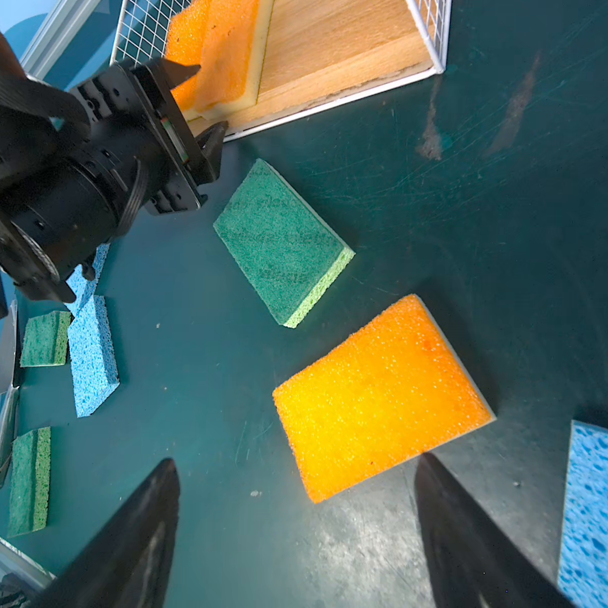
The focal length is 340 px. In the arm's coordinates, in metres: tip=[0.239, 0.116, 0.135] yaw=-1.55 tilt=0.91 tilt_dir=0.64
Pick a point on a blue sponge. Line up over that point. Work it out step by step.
Blue sponge: at (89, 334)
Where the gripper would land: (412, 431)
Offset right in the picture: about -0.396 m
Offset up in the picture: about 0.070 m
Picture right, in the arm's axes = (cos(yaw), sin(yaw)) = (cos(-1.55), sin(-1.55)) = (0.021, -1.000)
Picture up, in the arm's axes = (-sin(yaw), cos(yaw)) = (1.000, 0.021)
Move = offset right * picture right + offset up * picture up = -0.396 * (0.021, -1.000) + 0.070 * (1.000, 0.021) = (0.062, 0.397) m
Target = tip + move = (0.239, 0.116) + (0.062, 0.397) = (0.301, 0.513) m
Distance to move = sqrt(0.062^2 + 0.397^2) = 0.402 m
Lined up to begin with (within 0.02 m)? 0.402 >= 0.02, so no
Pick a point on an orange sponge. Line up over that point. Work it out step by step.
Orange sponge: at (389, 397)
Where the gripper would land: (412, 431)
Offset right in the picture: about -0.012 m
Offset up in the picture: about 0.015 m
Picture right, in the arm's axes = (cos(yaw), sin(yaw)) = (cos(-1.55), sin(-1.55)) = (0.021, -1.000)
Picture up, in the arm's axes = (-sin(yaw), cos(yaw)) = (1.000, 0.021)
Move = offset right * picture right + offset up * picture up = -0.012 * (0.021, -1.000) + 0.015 * (1.000, 0.021) = (0.015, 0.012) m
Target = tip + move = (0.239, 0.116) + (0.015, 0.012) = (0.254, 0.128) m
Distance to move = sqrt(0.015^2 + 0.012^2) = 0.019 m
Lined up to begin with (within 0.02 m)? 0.019 < 0.02, so yes
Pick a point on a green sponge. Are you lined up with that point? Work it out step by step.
Green sponge: at (292, 256)
Where the gripper would land: (412, 431)
Offset right in the picture: about -0.077 m
Offset up in the picture: about 0.105 m
Picture right, in the arm's axes = (cos(yaw), sin(yaw)) = (cos(-1.55), sin(-1.55)) = (0.021, -1.000)
Picture up, in the arm's axes = (-sin(yaw), cos(yaw)) = (1.000, 0.021)
Move = offset right * picture right + offset up * picture up = -0.077 * (0.021, -1.000) + 0.105 * (1.000, 0.021) = (0.103, 0.079) m
Target = tip + move = (0.239, 0.116) + (0.103, 0.079) = (0.342, 0.195) m
Distance to move = sqrt(0.103^2 + 0.079^2) = 0.130 m
Lined up (within 0.02 m)? 0.130 >= 0.02, so no
